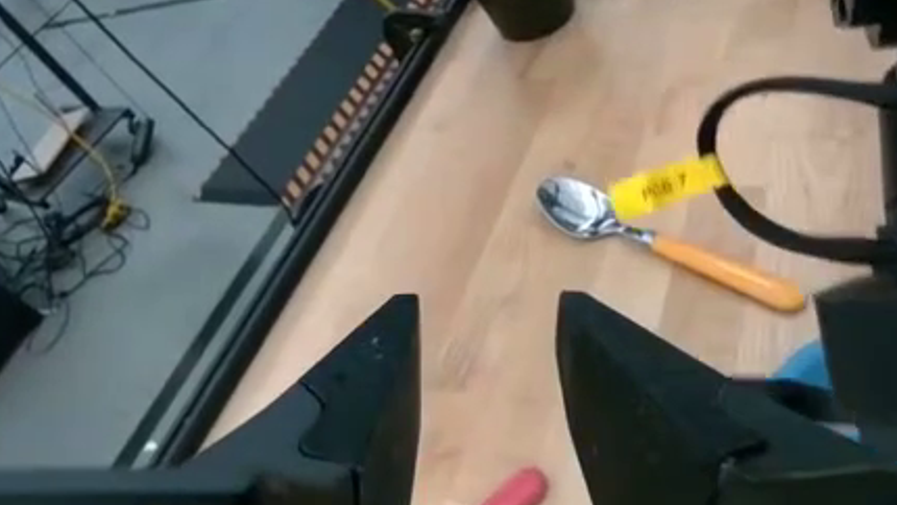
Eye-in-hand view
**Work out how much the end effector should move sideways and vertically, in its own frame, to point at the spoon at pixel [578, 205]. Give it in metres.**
0.088 to the right, 0.104 down

